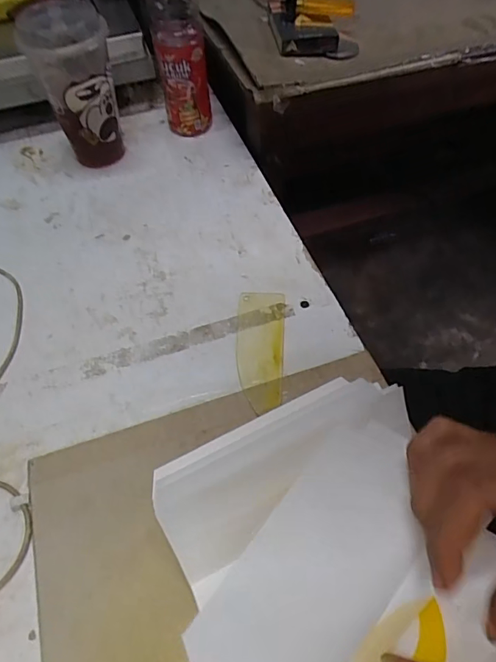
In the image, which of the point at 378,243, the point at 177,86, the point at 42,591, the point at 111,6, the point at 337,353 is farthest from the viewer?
the point at 378,243

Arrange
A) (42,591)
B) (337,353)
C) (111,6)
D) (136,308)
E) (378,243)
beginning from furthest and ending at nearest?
(378,243), (111,6), (136,308), (337,353), (42,591)

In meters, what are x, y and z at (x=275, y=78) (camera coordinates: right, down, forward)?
(0.029, -0.266, 0.487)

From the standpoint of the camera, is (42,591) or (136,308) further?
(136,308)

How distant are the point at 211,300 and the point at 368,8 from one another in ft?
1.68

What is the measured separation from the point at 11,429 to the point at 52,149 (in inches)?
15.51

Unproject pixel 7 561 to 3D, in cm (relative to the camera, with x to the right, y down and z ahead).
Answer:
(-16.1, 15.4, 30.4)

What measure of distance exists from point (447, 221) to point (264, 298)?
1.20 metres

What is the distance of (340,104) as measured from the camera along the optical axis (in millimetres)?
514

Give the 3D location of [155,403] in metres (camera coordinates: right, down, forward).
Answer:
(-0.074, 0.058, 0.364)

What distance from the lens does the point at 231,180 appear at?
535 mm

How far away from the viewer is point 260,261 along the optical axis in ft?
1.50

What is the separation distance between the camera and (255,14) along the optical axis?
0.61 m

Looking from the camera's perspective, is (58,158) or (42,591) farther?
(58,158)

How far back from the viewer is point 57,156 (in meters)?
0.58

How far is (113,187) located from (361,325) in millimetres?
863

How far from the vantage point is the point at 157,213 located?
1.653 ft

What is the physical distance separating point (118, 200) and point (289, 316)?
0.26 m

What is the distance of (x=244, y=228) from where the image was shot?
1.575 ft

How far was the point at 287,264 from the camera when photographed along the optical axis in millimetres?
451

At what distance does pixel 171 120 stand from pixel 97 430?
40.9 centimetres

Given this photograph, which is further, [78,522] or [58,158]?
[58,158]

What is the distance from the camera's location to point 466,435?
0.23 metres
